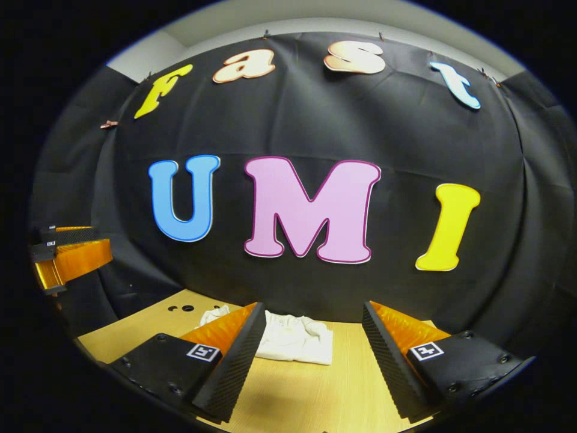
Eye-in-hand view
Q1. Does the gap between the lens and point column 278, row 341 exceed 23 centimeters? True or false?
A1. True

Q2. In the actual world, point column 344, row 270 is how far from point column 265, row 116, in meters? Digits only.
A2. 0.565

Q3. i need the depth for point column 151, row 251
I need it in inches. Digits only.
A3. 28.2

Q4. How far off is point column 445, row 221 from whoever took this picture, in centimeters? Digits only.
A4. 41.7

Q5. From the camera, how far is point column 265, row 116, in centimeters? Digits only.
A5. 49.8

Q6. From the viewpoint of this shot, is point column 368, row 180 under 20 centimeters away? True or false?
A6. False

